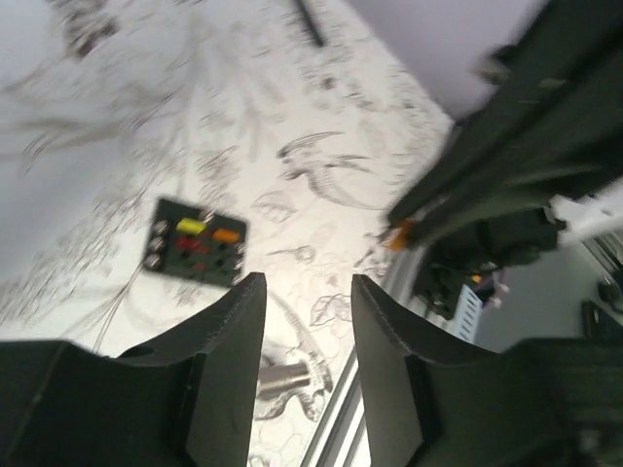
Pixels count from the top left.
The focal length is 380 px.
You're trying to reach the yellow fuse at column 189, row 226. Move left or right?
left
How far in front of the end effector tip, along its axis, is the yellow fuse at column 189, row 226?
5 inches
